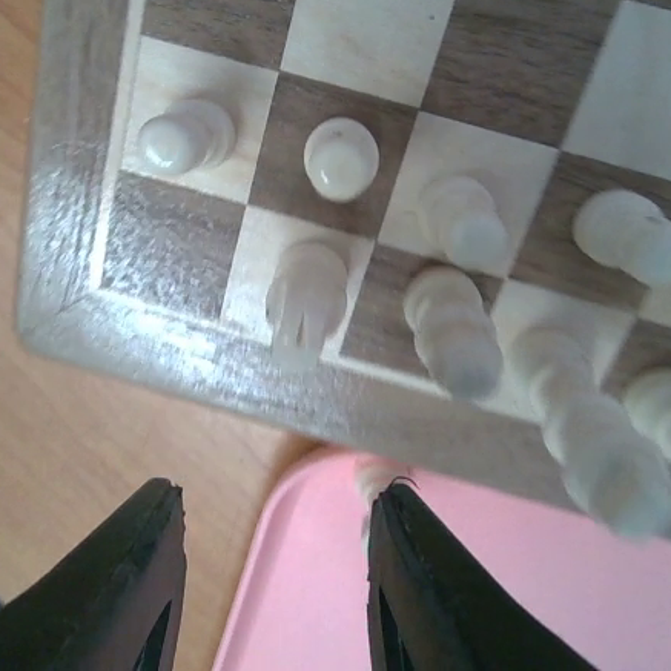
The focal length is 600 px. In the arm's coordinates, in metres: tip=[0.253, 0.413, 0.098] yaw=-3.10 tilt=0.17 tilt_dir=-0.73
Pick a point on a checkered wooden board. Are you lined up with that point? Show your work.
Checkered wooden board: at (559, 68)
Where the gripper would land: (312, 363)
Error right in the picture ≈ 0.049 m
Error up in the picture ≈ 0.068 m
Picture right, in the arm's axes = (cos(yaw), sin(yaw)) = (cos(-3.10), sin(-3.10)) = (-0.999, -0.042)
Picture up, in the arm's axes = (-sin(yaw), cos(yaw)) = (0.042, -0.999)
Move = error right × picture right + error up × picture up = 0.049 × (-0.999, -0.042) + 0.068 × (0.042, -0.999) = (-0.046, -0.070) m
New position = tip + move = (0.253, 0.413) + (-0.046, -0.070) = (0.207, 0.343) m
Distance to move = √((-0.046)² + (-0.070)²) = 0.084 m
Lined up (within 0.02 m)? 0.084 ≥ 0.02, so no
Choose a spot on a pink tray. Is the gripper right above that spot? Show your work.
Pink tray: at (659, 605)
Where the gripper would land: (312, 363)
Error right in the picture ≈ 0.109 m
Error up in the picture ≈ -0.089 m
Picture right, in the arm's axes = (cos(yaw), sin(yaw)) = (cos(-3.10), sin(-3.10)) = (-0.999, -0.042)
Picture up, in the arm's axes = (-sin(yaw), cos(yaw)) = (0.042, -0.999)
Move = error right × picture right + error up × picture up = 0.109 × (-0.999, -0.042) + (-0.089) × (0.042, -0.999) = (-0.113, 0.084) m
New position = tip + move = (0.253, 0.413) + (-0.113, 0.084) = (0.140, 0.497) m
Distance to move = √((-0.113)² + 0.084²) = 0.141 m
Lined up (within 0.02 m)? 0.141 ≥ 0.02, so no
